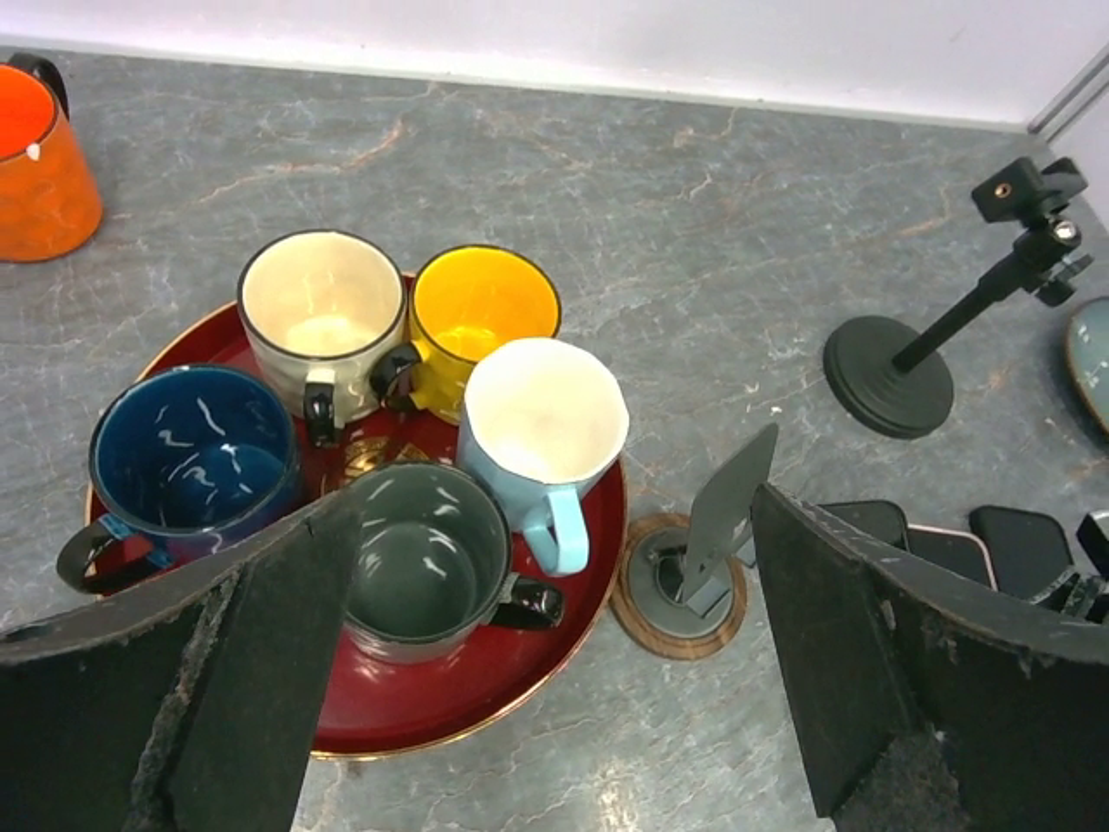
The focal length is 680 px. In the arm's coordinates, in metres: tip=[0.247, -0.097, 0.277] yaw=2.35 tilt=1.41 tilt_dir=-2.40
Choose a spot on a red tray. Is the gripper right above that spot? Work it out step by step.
Red tray: pixel (501, 694)
Where the gripper would land: (455, 687)
Error right in the image ≈ 0.025 m
Error up in the image ≈ -0.003 m
Image right, in the arm's axes = (cos(yaw), sin(yaw)) = (cos(2.35), sin(2.35)) = (-0.703, 0.711)
Image up, in the arm's axes = (-sin(yaw), cos(yaw)) = (-0.711, -0.703)
Move = error right × image right + error up × image up = 0.025 × (-0.703, 0.711) + (-0.003) × (-0.711, -0.703) = (-0.015, 0.020) m
New position = tip + move = (0.247, -0.097) + (-0.015, 0.020) = (0.232, -0.077) m
Length of the move = √((-0.015)² + 0.020²) = 0.025 m
Lined up (within 0.02 m)? 0.025 ≥ 0.02, so no
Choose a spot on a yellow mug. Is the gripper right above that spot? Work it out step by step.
Yellow mug: pixel (484, 304)
Where the gripper would land: (455, 687)
Error right in the image ≈ -0.002 m
Error up in the image ≈ 0.226 m
Image right, in the arm's axes = (cos(yaw), sin(yaw)) = (cos(2.35), sin(2.35)) = (-0.703, 0.711)
Image up, in the arm's axes = (-sin(yaw), cos(yaw)) = (-0.711, -0.703)
Move = error right × image right + error up × image up = -0.002 × (-0.703, 0.711) + 0.226 × (-0.711, -0.703) = (-0.159, -0.160) m
New position = tip + move = (0.247, -0.097) + (-0.159, -0.160) = (0.088, -0.257) m
Length of the move = √((-0.159)² + (-0.160)²) = 0.226 m
Lined up (within 0.02 m)? 0.226 ≥ 0.02, so no
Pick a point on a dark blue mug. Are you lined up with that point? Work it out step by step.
Dark blue mug: pixel (189, 449)
Where the gripper would land: (455, 687)
Error right in the image ≈ -0.153 m
Error up in the image ≈ 0.109 m
Image right, in the arm's axes = (cos(yaw), sin(yaw)) = (cos(2.35), sin(2.35)) = (-0.703, 0.711)
Image up, in the arm's axes = (-sin(yaw), cos(yaw)) = (-0.711, -0.703)
Move = error right × image right + error up × image up = -0.153 × (-0.703, 0.711) + 0.109 × (-0.711, -0.703) = (0.030, -0.185) m
New position = tip + move = (0.247, -0.097) + (0.030, -0.185) = (0.277, -0.282) m
Length of the move = √(0.030² + (-0.185)²) = 0.187 m
Lined up (within 0.02 m)? 0.187 ≥ 0.02, so no
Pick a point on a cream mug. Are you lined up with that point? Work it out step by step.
Cream mug: pixel (323, 311)
Where the gripper would land: (455, 687)
Error right in the image ≈ -0.100 m
Error up in the image ≈ 0.210 m
Image right, in the arm's axes = (cos(yaw), sin(yaw)) = (cos(2.35), sin(2.35)) = (-0.703, 0.711)
Image up, in the arm's axes = (-sin(yaw), cos(yaw)) = (-0.711, -0.703)
Move = error right × image right + error up × image up = -0.100 × (-0.703, 0.711) + 0.210 × (-0.711, -0.703) = (-0.079, -0.219) m
New position = tip + move = (0.247, -0.097) + (-0.079, -0.219) = (0.168, -0.316) m
Length of the move = √((-0.079)² + (-0.219)²) = 0.233 m
Lined up (within 0.02 m)? 0.233 ≥ 0.02, so no
